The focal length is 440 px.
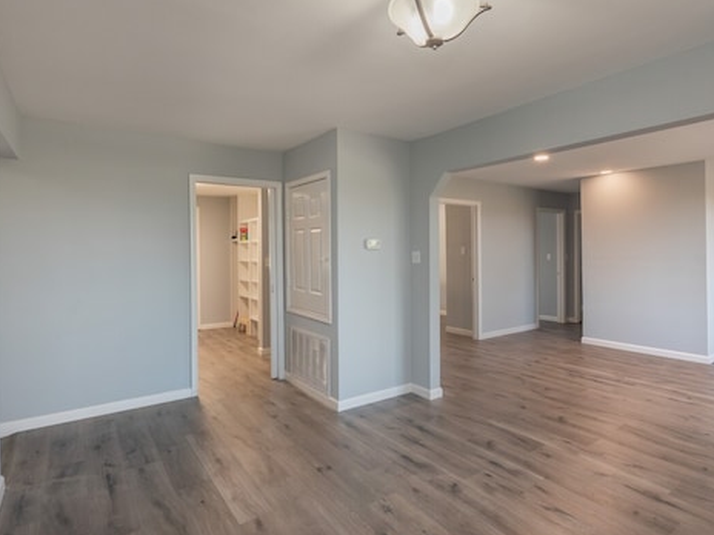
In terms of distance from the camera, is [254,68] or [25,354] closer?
[254,68]

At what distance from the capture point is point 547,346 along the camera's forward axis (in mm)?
6104

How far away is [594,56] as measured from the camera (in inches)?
88.9

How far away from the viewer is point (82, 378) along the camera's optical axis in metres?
4.08

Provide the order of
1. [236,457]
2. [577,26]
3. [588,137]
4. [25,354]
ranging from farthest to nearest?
[25,354]
[236,457]
[588,137]
[577,26]

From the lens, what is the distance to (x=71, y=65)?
2.73 metres

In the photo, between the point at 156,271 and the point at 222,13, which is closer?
the point at 222,13

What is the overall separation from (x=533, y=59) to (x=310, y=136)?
7.53 feet

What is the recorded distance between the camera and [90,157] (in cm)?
406

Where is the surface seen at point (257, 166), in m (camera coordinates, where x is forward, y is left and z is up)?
(4.76, 1.01, 1.07)

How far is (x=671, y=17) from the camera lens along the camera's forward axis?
1.86 meters

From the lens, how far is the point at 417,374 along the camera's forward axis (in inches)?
170

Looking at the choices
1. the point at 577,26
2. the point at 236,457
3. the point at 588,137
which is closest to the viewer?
the point at 577,26

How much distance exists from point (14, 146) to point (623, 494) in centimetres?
459

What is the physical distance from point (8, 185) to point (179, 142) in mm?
1316

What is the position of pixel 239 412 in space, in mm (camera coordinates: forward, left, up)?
(4058, 994, -1263)

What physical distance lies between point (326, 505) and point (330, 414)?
1392mm

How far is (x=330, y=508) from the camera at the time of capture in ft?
8.24

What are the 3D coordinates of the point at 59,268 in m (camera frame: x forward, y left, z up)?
(3.97, 2.42, 0.01)

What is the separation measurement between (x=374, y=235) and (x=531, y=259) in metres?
4.39

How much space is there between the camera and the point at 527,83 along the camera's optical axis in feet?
8.79

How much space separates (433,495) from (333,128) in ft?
9.64

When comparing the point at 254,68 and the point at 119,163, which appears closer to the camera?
the point at 254,68
